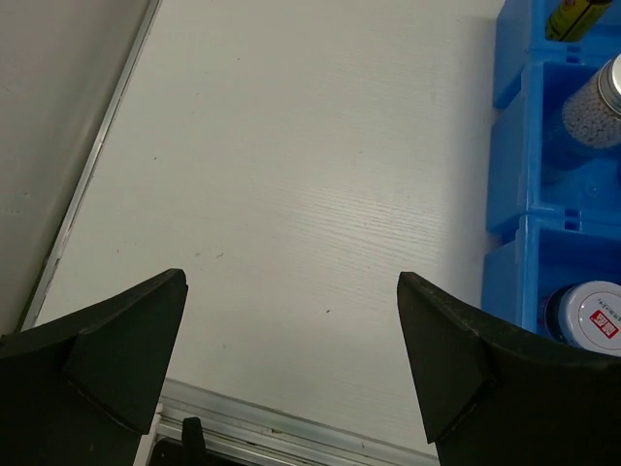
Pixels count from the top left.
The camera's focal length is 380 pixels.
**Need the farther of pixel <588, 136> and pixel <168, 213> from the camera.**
pixel <168, 213>

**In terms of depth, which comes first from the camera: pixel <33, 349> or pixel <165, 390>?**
pixel <33, 349>

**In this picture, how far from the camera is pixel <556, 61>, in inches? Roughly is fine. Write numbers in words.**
thirteen inches

